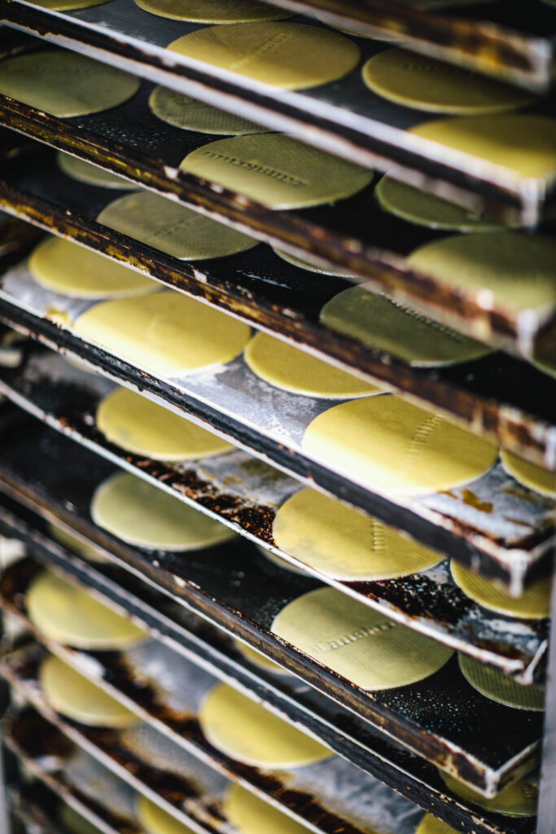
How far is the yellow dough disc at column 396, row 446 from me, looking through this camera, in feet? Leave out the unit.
4.4
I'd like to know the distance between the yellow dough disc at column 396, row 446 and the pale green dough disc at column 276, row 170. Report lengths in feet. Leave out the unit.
0.9
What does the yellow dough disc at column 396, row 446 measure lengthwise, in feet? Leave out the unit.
0.6
